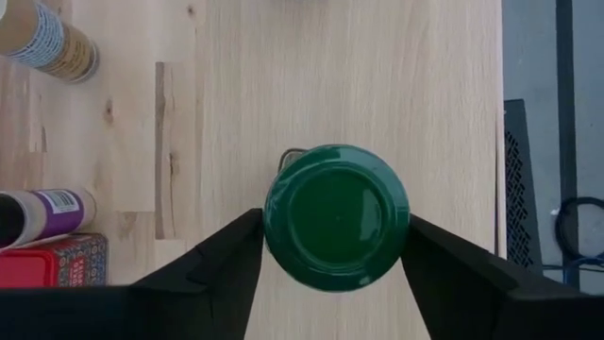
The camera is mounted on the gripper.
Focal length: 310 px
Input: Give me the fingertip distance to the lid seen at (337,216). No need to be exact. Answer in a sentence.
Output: It's 2 cm.
